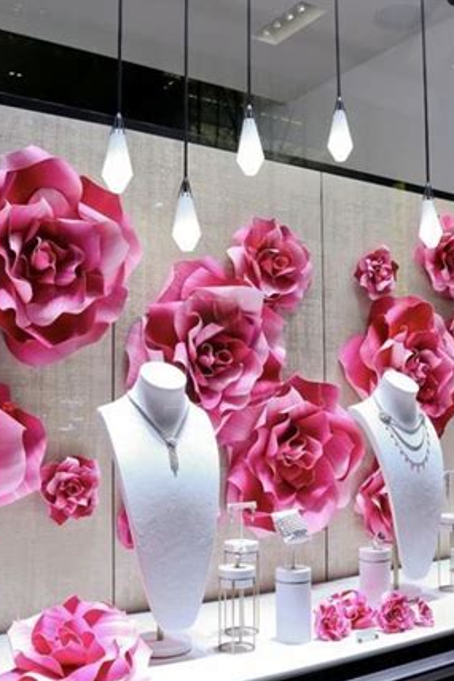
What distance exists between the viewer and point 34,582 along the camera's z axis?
1371 millimetres

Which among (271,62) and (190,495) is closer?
(190,495)

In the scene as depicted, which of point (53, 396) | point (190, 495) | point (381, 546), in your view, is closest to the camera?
point (190, 495)

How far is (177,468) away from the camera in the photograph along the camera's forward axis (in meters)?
1.21

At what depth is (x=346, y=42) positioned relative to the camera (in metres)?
1.87

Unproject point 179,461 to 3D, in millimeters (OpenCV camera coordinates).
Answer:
(-75, 190, 1223)

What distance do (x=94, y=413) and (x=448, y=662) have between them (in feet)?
2.44

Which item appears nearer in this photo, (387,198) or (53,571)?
(53,571)

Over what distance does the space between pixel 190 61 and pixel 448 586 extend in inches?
49.2

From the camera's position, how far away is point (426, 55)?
199cm

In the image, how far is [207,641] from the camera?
1.30 meters

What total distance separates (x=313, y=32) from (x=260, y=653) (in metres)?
1.37

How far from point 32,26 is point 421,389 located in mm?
1212

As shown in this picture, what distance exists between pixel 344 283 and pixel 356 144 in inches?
13.2

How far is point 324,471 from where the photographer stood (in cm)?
170

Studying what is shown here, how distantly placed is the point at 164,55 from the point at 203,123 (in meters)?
0.16

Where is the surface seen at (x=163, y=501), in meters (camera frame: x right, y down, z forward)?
(-0.10, 0.24, 1.18)

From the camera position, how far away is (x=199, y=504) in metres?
1.20

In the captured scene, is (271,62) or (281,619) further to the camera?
(271,62)

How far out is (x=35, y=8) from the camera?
5.00ft

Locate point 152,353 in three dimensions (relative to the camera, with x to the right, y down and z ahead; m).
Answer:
(-0.14, 0.02, 1.50)

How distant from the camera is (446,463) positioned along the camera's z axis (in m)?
2.09

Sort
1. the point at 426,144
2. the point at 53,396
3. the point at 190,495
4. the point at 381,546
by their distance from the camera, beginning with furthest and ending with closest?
the point at 426,144, the point at 381,546, the point at 53,396, the point at 190,495
